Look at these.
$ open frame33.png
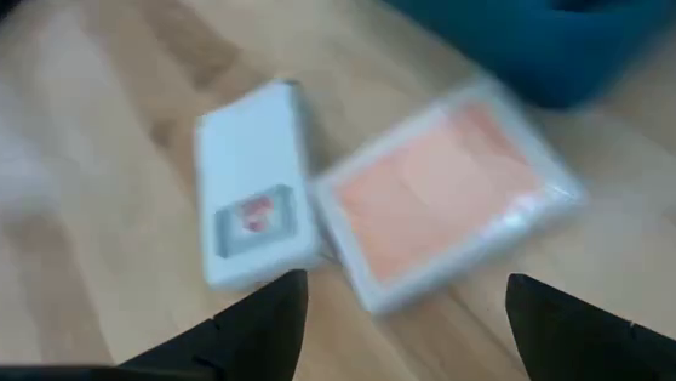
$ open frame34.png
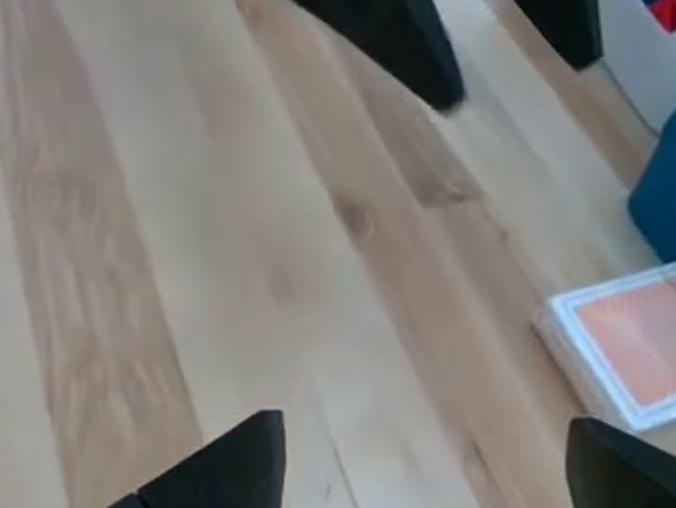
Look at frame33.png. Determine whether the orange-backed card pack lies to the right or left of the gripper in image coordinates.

Right.

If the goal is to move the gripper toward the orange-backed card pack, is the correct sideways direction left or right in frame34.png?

Right.

